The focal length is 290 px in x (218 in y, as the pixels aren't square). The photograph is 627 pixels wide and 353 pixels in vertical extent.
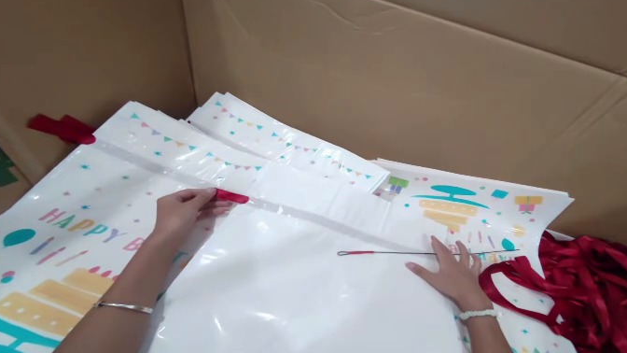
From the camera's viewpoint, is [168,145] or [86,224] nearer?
[86,224]

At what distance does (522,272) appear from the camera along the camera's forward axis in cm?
47.4

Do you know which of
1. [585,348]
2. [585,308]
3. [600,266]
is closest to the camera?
[585,348]

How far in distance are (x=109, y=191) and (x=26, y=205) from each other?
0.341 feet

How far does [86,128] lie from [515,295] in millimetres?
793

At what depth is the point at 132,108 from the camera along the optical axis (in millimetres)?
565

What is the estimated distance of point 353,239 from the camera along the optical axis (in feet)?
1.630

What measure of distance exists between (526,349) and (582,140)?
45.2 centimetres

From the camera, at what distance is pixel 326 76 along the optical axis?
1.920ft

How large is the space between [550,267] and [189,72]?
0.875m

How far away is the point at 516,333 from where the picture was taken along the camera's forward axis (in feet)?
1.161

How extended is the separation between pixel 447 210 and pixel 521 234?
17.6 cm

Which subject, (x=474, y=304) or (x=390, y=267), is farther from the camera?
(x=390, y=267)

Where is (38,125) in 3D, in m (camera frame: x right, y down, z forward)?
(-0.367, -0.083, 0.495)

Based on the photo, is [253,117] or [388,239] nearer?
[388,239]

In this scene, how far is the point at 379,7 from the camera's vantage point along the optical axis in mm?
476

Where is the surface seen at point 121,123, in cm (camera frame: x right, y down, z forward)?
(-29.8, -10.3, 55.7)

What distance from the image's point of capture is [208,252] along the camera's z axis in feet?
1.430

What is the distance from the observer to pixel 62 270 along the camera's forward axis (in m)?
0.431

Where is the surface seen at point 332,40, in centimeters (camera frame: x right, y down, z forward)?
(3.9, -29.0, 54.1)

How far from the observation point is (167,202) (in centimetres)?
47.5

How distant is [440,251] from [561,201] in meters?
0.283

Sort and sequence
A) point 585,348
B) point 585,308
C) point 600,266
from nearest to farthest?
point 585,348 → point 585,308 → point 600,266
